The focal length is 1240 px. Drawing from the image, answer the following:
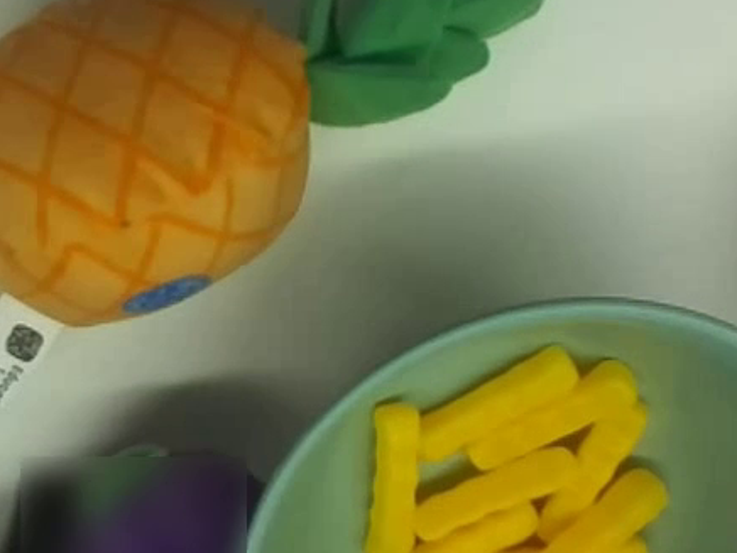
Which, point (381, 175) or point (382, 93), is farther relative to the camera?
point (381, 175)

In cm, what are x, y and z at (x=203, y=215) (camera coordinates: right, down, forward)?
(-4.0, -1.5, 29.7)

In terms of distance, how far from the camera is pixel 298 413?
395mm

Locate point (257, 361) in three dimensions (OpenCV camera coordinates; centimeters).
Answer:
(-3.5, 2.7, 38.9)

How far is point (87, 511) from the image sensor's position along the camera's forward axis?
1.147 ft

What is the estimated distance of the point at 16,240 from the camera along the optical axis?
0.292 m

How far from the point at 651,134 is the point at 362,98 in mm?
107

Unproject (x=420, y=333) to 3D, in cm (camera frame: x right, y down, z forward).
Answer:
(1.5, 1.8, 39.5)

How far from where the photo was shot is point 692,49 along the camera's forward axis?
38.6cm

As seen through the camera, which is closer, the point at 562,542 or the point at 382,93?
the point at 382,93

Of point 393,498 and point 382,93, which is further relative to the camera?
point 393,498

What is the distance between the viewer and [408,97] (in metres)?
0.323

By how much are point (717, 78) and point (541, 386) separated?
0.103 m

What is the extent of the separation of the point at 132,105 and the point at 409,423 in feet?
0.447

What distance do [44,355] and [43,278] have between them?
88 mm

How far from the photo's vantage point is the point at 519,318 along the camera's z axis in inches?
12.19

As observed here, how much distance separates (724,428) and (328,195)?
0.131 m

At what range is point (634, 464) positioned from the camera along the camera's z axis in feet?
1.316

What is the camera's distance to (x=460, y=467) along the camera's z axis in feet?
1.292

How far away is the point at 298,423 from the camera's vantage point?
396 mm

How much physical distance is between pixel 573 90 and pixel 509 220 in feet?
0.137
